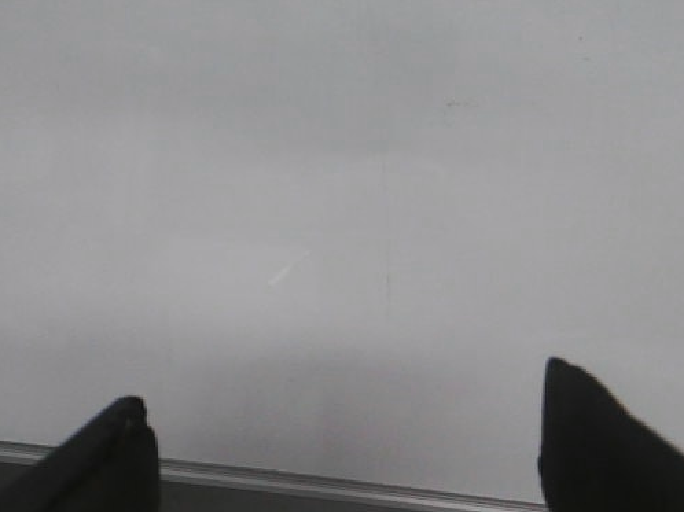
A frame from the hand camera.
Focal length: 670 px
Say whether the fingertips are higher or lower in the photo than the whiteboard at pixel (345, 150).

lower

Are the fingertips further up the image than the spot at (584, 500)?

yes

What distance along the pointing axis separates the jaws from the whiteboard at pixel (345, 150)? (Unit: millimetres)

199 millimetres

